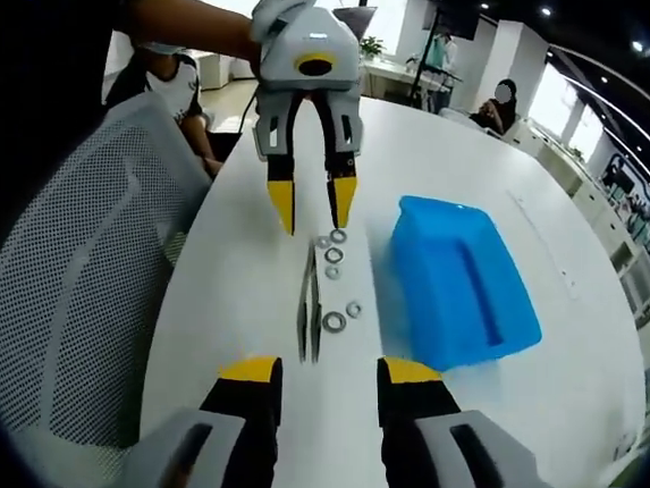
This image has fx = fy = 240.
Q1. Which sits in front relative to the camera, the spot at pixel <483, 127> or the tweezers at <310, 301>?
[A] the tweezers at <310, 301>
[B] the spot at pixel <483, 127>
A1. A

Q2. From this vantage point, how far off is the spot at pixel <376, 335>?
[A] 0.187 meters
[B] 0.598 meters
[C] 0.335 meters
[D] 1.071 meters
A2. A

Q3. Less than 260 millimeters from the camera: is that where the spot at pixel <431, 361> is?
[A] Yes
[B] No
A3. A

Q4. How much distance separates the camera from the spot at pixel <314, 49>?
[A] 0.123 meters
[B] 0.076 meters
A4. A

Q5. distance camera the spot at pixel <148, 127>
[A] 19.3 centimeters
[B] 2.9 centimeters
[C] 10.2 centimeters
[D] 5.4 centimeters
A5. A

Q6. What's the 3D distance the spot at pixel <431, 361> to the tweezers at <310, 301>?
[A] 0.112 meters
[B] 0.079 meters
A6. A

